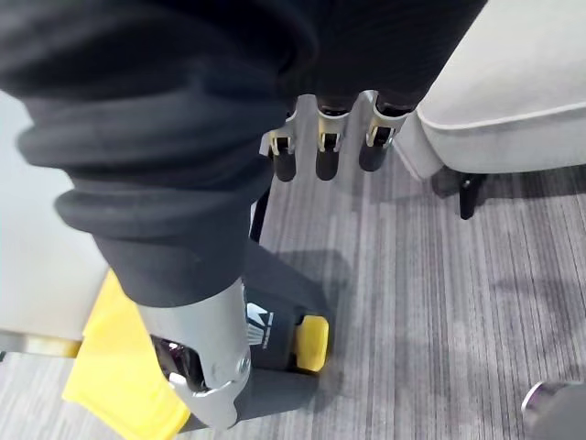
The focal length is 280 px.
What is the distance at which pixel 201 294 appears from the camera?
65 mm

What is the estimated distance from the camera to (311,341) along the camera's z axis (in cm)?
58.1

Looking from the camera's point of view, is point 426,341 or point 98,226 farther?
point 426,341

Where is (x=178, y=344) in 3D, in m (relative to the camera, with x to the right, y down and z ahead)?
(-0.028, 0.029, 0.069)

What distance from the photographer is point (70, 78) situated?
35 millimetres

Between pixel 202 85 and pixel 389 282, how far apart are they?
2.307ft

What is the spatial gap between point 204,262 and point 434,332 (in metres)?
0.663

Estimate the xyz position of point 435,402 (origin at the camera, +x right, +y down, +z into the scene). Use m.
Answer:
(0.293, 0.341, 0.543)

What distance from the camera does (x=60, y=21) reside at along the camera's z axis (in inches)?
1.19

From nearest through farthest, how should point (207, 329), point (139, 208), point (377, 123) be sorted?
point (139, 208), point (207, 329), point (377, 123)

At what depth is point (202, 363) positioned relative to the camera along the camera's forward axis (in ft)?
0.246

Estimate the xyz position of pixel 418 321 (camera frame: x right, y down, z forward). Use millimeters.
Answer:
(294, 202, 614)

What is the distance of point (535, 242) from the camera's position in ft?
1.893

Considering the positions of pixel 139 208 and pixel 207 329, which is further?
pixel 207 329

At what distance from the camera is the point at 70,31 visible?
0.099ft

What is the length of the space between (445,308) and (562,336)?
0.637 ft

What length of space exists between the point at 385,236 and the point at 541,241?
1.028ft

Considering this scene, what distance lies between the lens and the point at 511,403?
1.603 ft

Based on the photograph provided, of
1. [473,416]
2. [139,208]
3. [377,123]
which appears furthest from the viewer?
[473,416]

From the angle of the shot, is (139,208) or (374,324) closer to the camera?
(139,208)

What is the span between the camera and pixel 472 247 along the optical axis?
24.77 inches

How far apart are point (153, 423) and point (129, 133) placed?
371 millimetres

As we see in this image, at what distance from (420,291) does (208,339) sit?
0.664m
